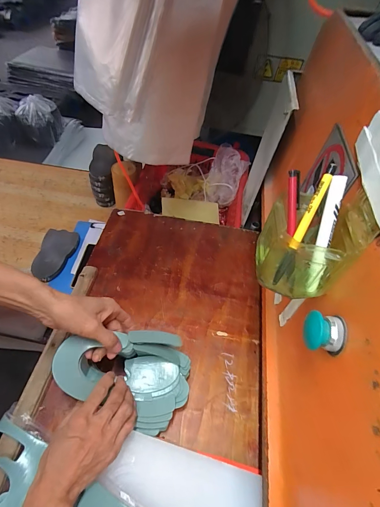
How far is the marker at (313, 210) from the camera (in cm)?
29.8
